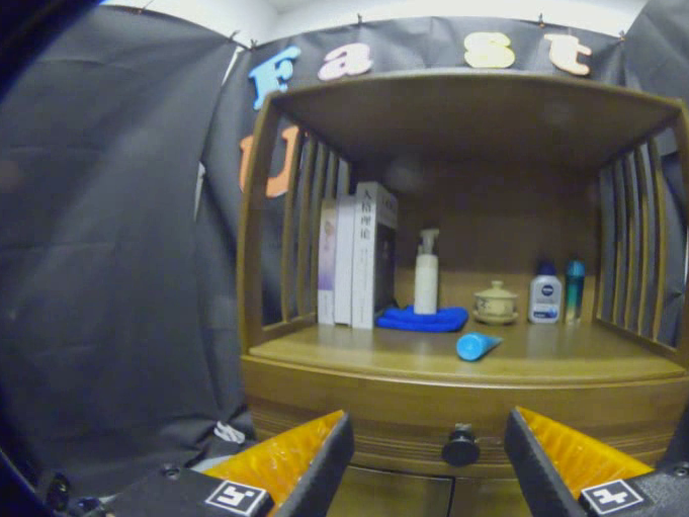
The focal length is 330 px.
The distance from the camera to the spot at pixel (442, 373) is 29.8 centimetres.
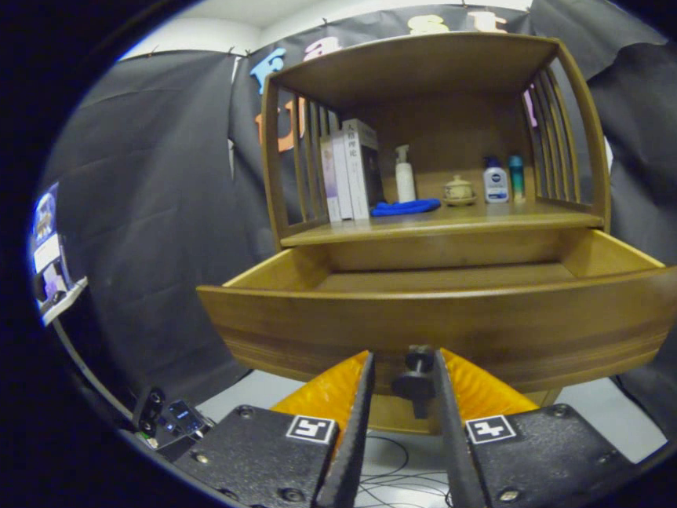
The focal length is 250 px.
The distance from the camera to the spot at pixel (469, 103) is 49.3 centimetres.
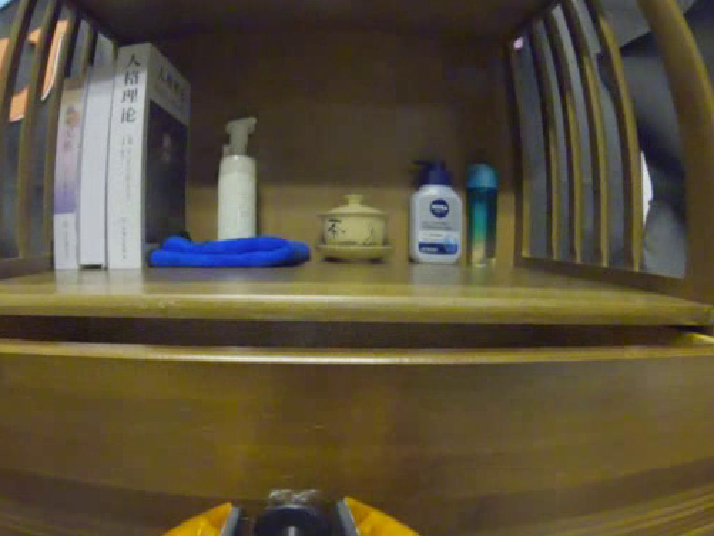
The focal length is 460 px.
The distance from the camera to the spot at pixel (84, 211) is 39.2 centimetres.
